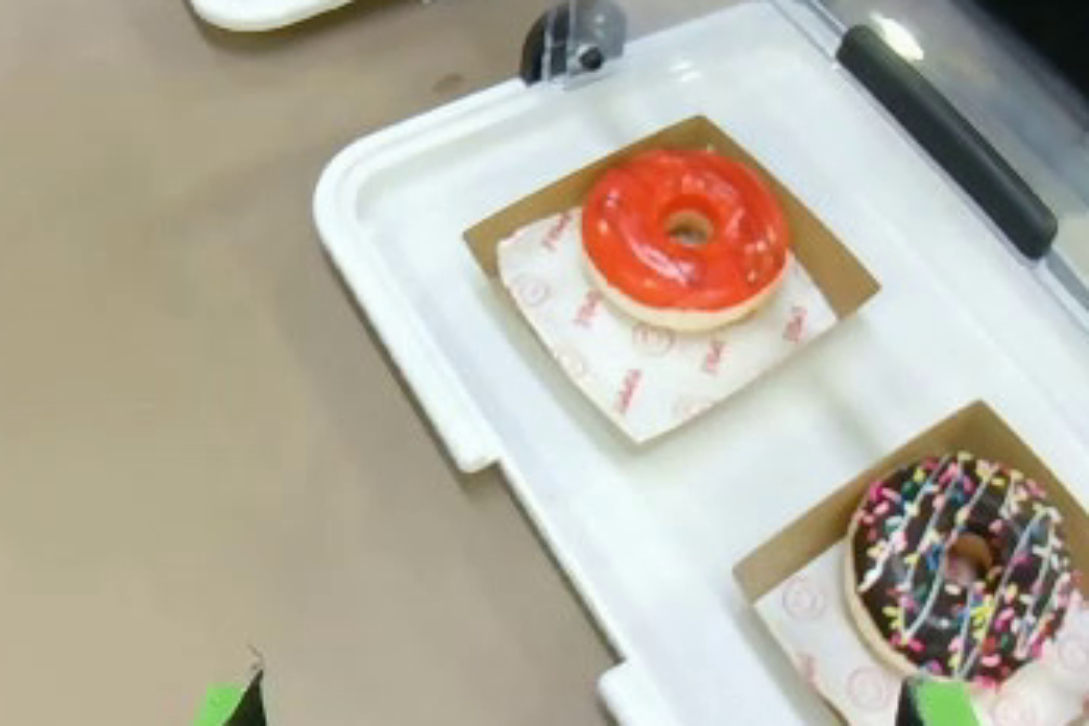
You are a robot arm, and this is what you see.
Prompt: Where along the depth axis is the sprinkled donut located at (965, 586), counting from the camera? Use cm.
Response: Approx. 41.3 centimeters.

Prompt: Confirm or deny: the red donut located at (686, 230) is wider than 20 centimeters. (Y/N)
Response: N.

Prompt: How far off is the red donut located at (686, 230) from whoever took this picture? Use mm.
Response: Approx. 499 millimeters.

